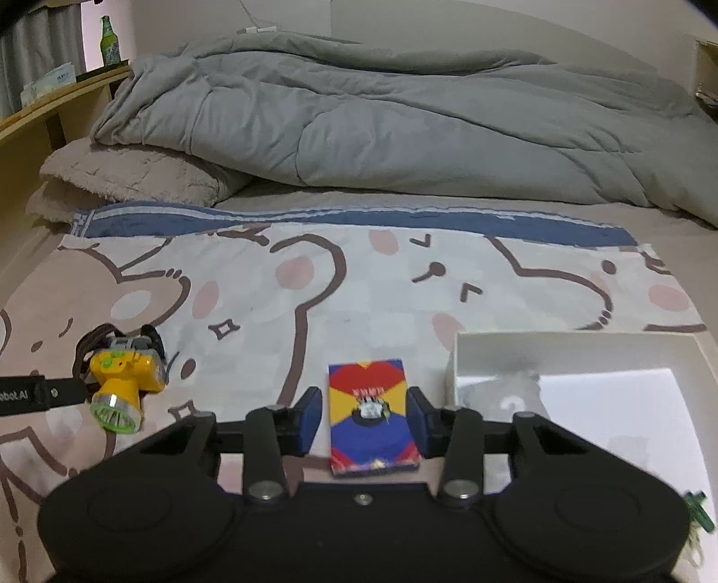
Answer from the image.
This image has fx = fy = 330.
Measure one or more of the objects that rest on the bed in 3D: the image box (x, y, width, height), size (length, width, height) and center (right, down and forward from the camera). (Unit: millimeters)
1. yellow headlamp: [89, 336, 77, 98], [82, 74, 47], [-209, 80, 239] mm

